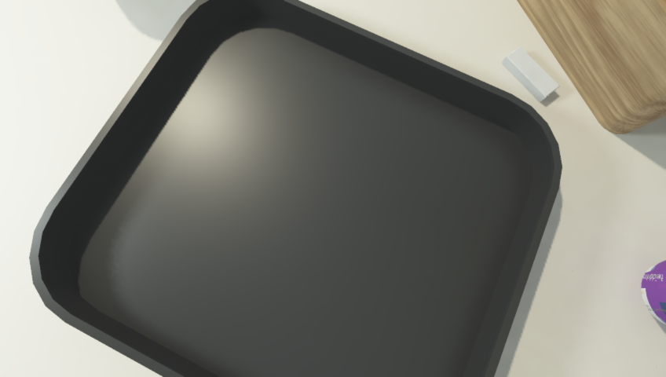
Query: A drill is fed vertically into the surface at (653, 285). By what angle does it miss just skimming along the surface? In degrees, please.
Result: 14
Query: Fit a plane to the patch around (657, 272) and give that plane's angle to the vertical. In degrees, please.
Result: 14
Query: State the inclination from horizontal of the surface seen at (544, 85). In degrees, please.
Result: 0
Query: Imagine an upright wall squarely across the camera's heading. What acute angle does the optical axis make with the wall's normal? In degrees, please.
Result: 76
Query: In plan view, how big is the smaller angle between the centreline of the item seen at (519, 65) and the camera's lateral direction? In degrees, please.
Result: 53
